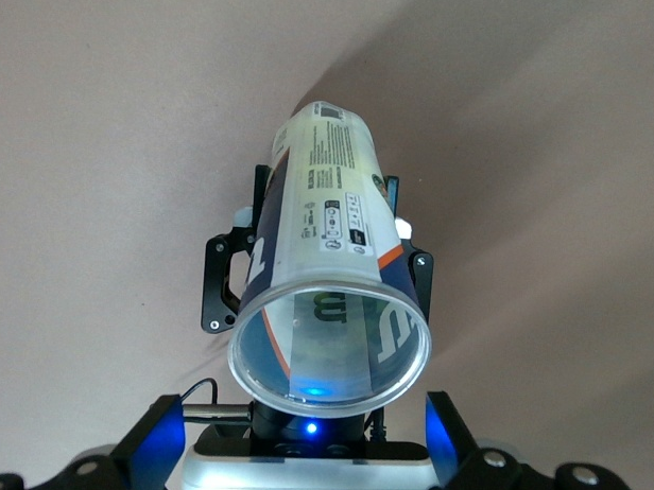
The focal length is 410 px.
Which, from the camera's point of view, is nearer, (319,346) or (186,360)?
(319,346)

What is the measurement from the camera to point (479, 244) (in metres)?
0.365

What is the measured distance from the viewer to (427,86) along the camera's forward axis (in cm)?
29.2

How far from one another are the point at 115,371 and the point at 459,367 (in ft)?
1.290

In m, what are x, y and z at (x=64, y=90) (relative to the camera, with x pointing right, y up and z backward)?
(-0.191, 0.112, -0.300)

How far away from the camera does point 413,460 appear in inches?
6.88

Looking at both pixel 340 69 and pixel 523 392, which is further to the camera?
pixel 523 392

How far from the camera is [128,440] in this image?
0.116 m

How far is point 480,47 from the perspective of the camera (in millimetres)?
276

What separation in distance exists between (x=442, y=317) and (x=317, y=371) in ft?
0.883

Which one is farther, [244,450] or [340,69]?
[340,69]

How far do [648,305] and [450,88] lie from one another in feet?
0.990

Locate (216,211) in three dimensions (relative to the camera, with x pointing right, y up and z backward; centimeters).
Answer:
(-9.5, 2.9, -35.2)

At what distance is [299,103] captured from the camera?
0.983 ft

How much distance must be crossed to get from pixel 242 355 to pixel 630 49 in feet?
1.029

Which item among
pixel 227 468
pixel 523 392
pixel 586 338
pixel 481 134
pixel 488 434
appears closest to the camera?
pixel 227 468

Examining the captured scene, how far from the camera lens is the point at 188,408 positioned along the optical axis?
0.232 meters

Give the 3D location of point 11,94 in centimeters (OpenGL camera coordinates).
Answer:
(-23.1, 11.0, -30.3)

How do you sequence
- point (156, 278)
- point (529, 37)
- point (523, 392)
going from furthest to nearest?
point (523, 392) → point (156, 278) → point (529, 37)

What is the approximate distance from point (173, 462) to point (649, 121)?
1.208 feet

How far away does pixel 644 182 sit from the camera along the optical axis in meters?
0.324

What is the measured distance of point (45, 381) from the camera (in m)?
0.480

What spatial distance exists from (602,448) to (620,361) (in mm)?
175
